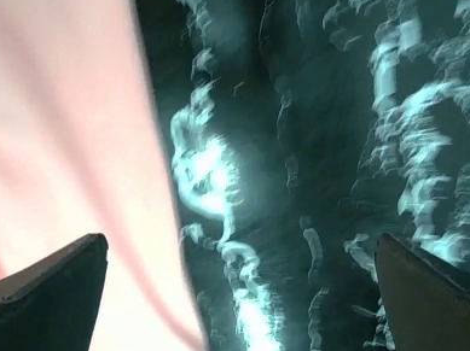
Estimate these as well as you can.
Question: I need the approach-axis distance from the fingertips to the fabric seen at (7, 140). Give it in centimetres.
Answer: Around 9.5 centimetres to go.

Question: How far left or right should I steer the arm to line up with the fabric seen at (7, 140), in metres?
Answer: About 0.122 metres to the left, I think.

